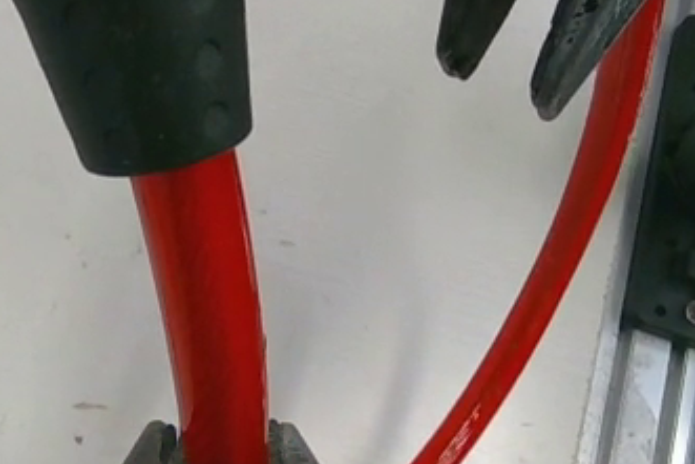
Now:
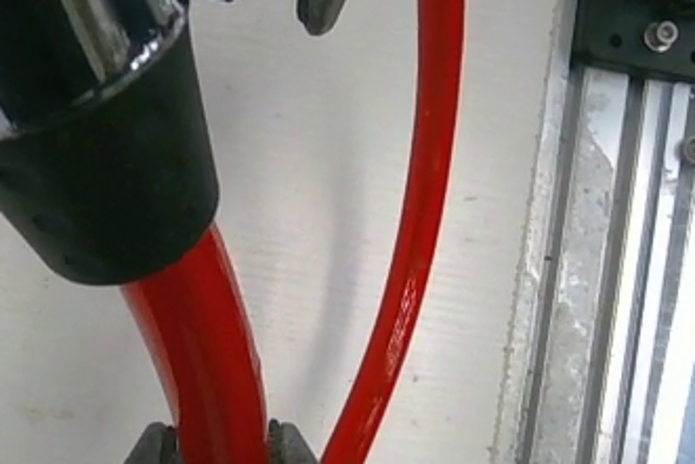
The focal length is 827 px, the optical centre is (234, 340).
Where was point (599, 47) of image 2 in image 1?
[646, 313]
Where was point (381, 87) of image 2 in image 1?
[455, 318]
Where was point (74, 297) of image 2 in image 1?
hidden
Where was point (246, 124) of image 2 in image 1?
[337, 330]
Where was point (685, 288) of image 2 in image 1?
out of view
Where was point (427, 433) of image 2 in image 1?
out of view
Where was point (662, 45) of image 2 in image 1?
out of view
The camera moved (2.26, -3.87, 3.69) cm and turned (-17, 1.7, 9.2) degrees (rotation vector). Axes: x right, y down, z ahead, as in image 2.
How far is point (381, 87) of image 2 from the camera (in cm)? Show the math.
In image 1: (455, 318)
Lens distortion: small
Without the rotation = (455, 318) rotated by (17, -1.7, -9.2) degrees = (414, 29)
Parallax in y = 29 − 87 = -58 px
Pixels from centre = 29 − 340 = -311 px
Depth = (focal length × move down − pixels from centre × move ahead) / parallax = (827 × (-3.87) − (-311) × 3.69) / (-58) = (-3200.49 − (-1147.59)) / (-58) = -2052.9 / (-58) = 35.4 cm
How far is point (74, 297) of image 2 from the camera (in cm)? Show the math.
In image 1: hidden, so can't triangulate
Estimated depth ≈ 34.6 cm
